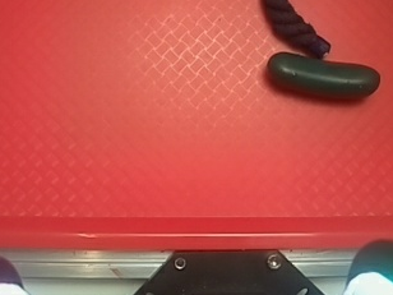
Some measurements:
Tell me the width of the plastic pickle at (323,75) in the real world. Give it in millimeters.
Approximately 23 mm
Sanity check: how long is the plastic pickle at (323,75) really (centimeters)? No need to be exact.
Approximately 7 cm
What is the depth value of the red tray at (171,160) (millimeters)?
Approximately 289 mm
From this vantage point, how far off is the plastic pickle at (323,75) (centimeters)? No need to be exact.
Approximately 27 cm
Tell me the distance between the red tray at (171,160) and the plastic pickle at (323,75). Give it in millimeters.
Approximately 115 mm
